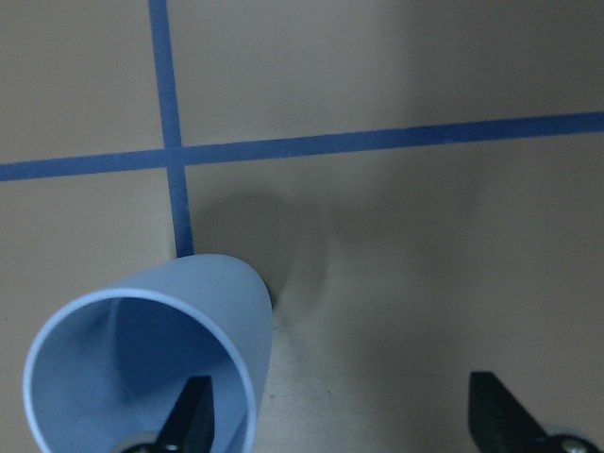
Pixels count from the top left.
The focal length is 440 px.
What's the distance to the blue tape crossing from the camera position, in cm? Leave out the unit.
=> 23.6
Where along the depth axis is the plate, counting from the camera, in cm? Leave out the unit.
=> No plate visible.
